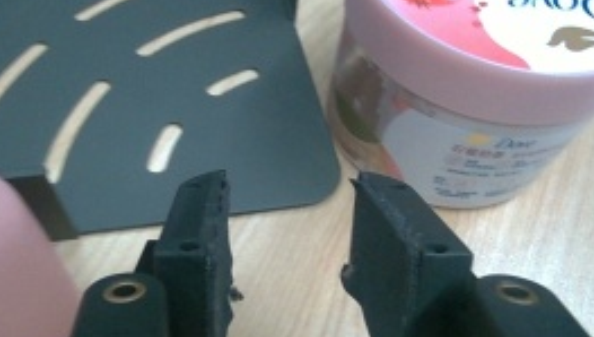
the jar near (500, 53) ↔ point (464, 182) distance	5.1 centimeters
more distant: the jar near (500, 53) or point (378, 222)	the jar near (500, 53)
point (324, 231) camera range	18.1 centimeters
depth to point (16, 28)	22.5 centimeters
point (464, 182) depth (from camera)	17.7 centimeters
